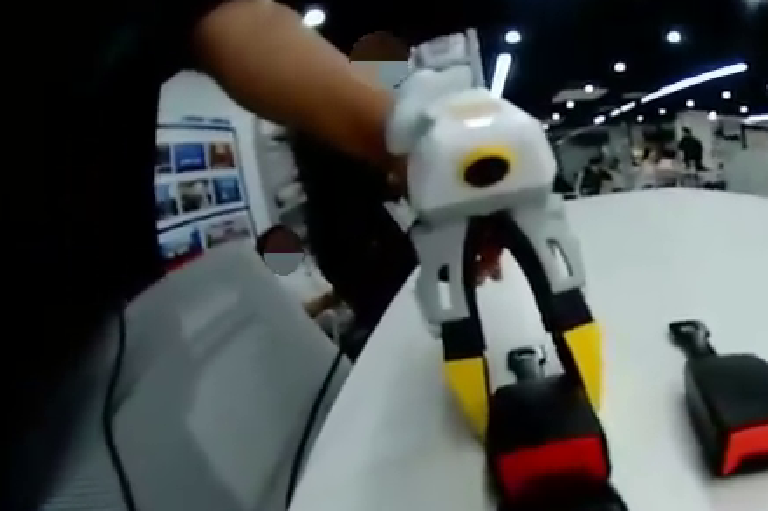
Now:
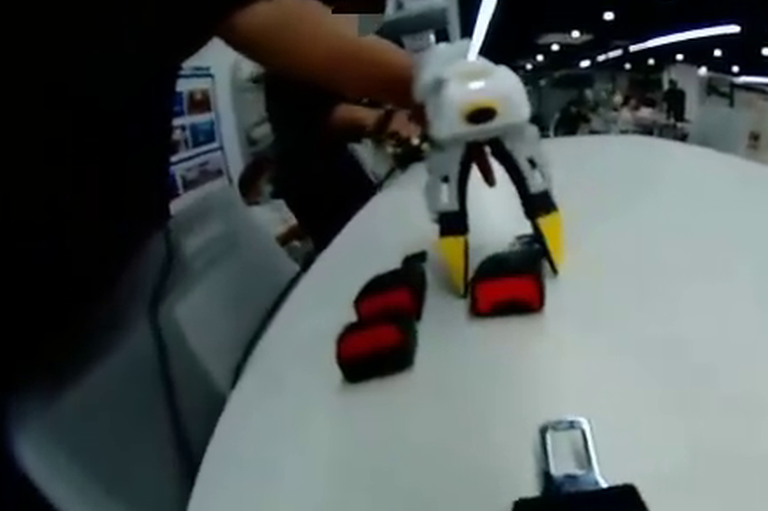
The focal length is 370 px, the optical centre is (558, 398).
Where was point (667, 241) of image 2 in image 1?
out of view
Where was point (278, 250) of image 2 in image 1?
[308, 322]
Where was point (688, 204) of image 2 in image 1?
out of view
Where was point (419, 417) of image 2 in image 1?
out of view
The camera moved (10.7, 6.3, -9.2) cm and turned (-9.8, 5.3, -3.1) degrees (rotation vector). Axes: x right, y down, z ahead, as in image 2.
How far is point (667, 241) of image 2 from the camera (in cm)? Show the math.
Same point in image 1: out of view, so can't triangulate
Depth: about 35.2 cm
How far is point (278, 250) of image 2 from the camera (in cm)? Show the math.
Same point in image 1: (308, 322)
Lens distortion: too large to triangulate
Depth: about 36.0 cm
